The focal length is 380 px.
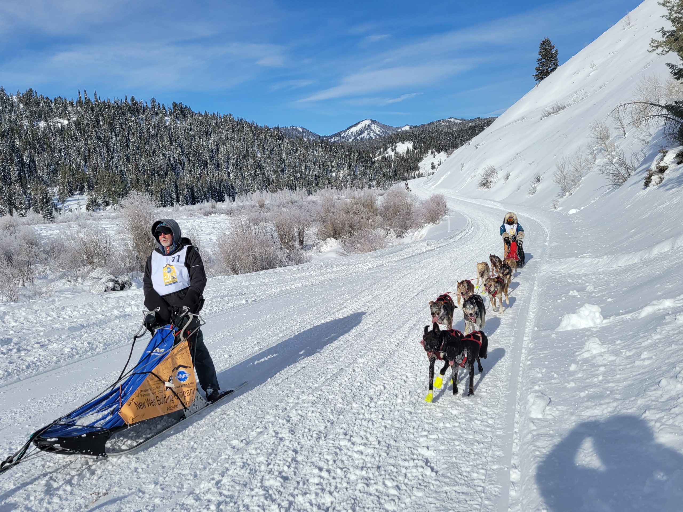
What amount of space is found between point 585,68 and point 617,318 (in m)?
63.6

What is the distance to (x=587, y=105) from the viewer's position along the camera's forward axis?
130 ft

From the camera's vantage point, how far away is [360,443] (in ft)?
11.5

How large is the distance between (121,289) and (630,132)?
101ft

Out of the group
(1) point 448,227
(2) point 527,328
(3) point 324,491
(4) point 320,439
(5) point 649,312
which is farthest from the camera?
(1) point 448,227

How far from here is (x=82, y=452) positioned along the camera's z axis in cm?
317

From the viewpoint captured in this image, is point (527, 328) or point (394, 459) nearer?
point (394, 459)

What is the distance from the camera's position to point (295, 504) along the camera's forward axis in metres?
2.83

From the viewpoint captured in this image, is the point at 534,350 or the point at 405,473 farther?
the point at 534,350

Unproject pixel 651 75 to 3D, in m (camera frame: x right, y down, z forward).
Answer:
(23.49, -13.70, 29.06)

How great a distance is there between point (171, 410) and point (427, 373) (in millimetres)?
2999

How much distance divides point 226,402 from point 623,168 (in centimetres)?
2409

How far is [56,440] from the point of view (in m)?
3.07

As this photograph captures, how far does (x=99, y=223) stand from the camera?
27.6 meters

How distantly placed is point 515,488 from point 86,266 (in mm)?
16565

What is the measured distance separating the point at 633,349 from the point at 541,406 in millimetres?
1209

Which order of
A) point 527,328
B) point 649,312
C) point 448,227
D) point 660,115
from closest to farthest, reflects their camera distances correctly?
point 649,312 < point 527,328 < point 660,115 < point 448,227

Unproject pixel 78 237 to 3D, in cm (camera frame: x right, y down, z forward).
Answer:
(-1079, -76, 1577)

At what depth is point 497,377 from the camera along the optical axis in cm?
462

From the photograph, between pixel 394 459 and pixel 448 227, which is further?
pixel 448 227

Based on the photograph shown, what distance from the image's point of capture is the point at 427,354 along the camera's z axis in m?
4.23

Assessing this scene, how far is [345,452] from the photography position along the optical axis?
338 cm

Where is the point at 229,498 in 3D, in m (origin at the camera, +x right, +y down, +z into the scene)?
(-0.86, 1.85, 2.94)
